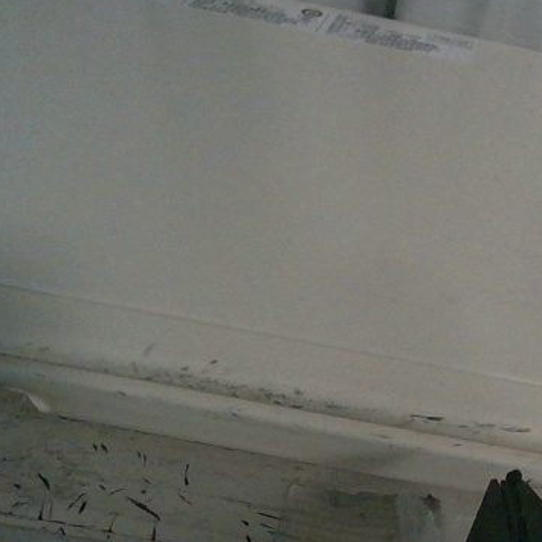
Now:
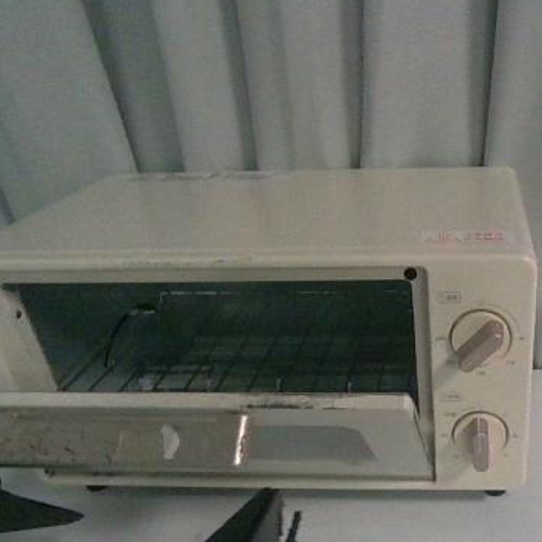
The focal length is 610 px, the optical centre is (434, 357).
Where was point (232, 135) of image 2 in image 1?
out of view
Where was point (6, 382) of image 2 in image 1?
out of view
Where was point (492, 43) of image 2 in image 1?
out of view
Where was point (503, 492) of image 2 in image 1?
out of view
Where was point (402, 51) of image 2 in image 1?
out of view
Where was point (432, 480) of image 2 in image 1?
out of view
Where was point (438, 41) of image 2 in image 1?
out of view
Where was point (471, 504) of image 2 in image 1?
out of view
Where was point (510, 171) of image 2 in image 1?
out of view
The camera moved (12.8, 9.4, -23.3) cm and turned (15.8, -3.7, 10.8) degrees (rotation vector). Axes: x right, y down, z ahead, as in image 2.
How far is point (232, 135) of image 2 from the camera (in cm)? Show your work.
Match in image 1: out of view, so can't triangulate
Depth by eye: about 48.9 cm
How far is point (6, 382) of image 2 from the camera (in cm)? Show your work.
Match in image 1: out of view, so can't triangulate
Depth by eye: about 38.0 cm
